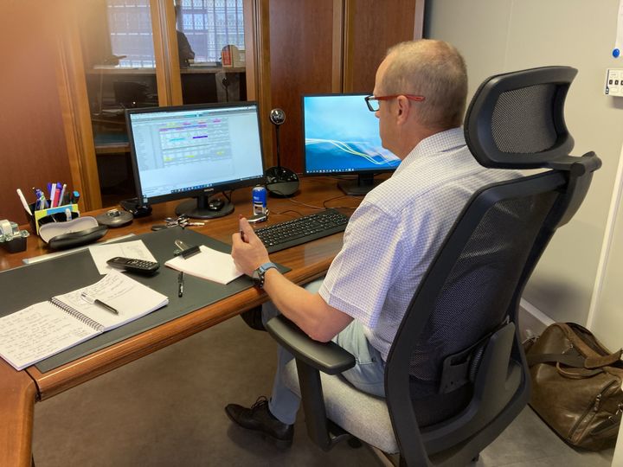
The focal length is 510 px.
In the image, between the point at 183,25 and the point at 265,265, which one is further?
the point at 183,25

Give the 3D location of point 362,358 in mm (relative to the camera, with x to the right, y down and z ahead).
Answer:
(119, 295, 1191)

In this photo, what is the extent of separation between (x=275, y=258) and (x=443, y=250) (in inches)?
29.7

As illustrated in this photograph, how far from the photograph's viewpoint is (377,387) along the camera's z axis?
117 centimetres

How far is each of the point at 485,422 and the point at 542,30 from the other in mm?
1561

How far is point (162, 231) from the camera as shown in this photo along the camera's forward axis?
170 cm

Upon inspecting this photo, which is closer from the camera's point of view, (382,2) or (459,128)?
(459,128)

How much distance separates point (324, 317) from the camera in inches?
42.8

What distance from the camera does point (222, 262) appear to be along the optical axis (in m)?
1.46

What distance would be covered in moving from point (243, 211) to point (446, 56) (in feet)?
3.51

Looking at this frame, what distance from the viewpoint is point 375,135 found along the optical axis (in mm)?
2188

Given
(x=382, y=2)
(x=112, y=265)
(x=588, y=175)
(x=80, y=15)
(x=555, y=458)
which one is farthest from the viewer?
(x=382, y=2)

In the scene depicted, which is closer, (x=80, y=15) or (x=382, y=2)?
(x=80, y=15)

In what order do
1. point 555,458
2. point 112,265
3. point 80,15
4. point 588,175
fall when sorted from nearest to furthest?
point 588,175, point 112,265, point 555,458, point 80,15

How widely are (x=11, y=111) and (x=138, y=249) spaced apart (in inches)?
42.2

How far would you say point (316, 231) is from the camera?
68.0 inches

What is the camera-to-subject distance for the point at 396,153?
126 cm

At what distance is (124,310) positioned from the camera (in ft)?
3.88

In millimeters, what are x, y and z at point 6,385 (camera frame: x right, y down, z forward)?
(-573, 285, 948)

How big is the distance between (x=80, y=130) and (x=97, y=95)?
0.17 m

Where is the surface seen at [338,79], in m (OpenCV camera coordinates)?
(0.14, -0.80, 2.63)

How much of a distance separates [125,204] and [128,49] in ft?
2.61

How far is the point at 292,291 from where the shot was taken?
1.21 metres
